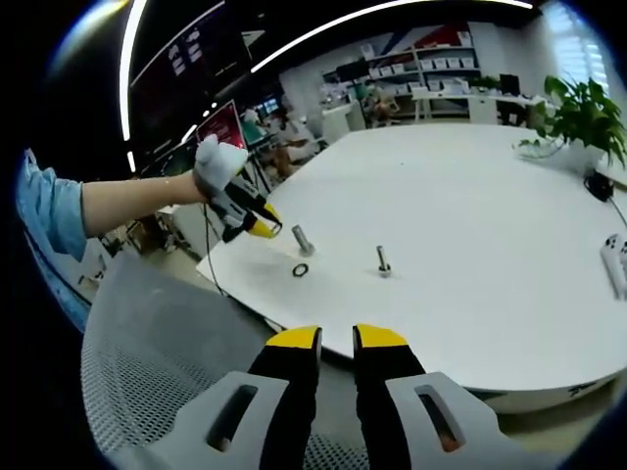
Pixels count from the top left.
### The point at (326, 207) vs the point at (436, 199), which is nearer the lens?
point at (436, 199)

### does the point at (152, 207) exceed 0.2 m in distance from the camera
Yes.

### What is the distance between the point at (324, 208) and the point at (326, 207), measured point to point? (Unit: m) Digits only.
0.006

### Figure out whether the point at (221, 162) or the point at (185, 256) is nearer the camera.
point at (221, 162)

